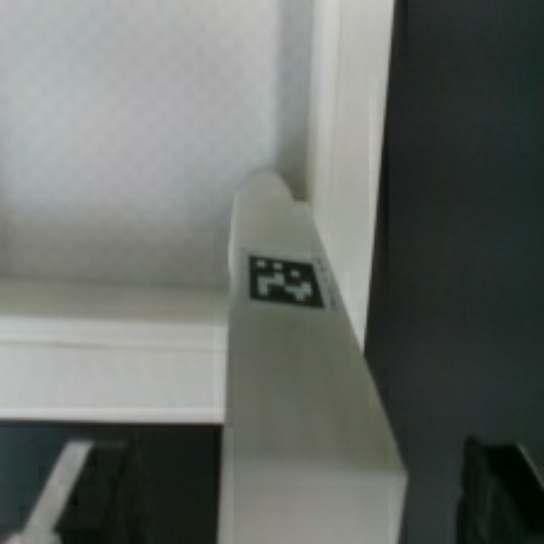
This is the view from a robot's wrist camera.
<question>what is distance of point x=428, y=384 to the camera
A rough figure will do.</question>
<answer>About 8 inches.</answer>
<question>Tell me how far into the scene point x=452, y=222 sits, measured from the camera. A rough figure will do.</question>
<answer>About 8 inches.</answer>
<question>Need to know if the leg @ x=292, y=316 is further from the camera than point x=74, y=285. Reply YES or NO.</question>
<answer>NO.</answer>
